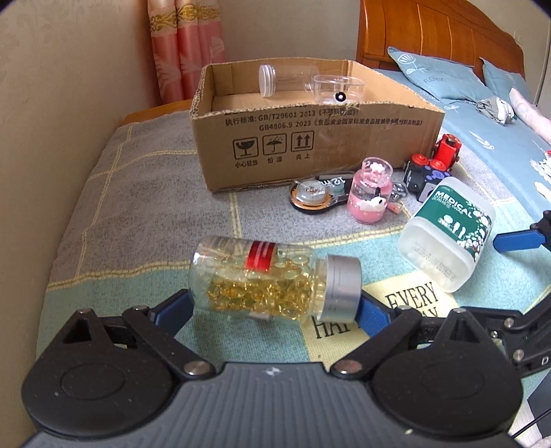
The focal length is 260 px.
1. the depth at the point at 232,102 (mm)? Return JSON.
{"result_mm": 351}
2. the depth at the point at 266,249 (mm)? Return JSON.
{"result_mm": 126}
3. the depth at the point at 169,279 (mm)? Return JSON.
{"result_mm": 174}
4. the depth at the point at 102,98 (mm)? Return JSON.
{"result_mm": 308}
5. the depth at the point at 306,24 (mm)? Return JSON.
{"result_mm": 1004}
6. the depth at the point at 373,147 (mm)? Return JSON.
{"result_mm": 226}
